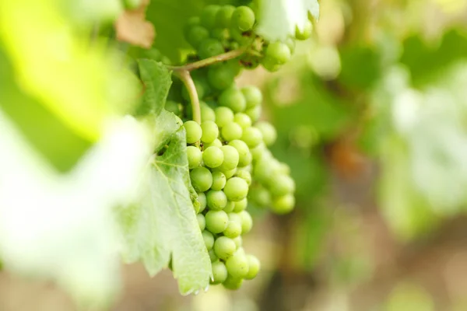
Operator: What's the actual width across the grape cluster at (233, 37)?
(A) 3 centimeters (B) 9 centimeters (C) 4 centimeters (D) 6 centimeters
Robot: D
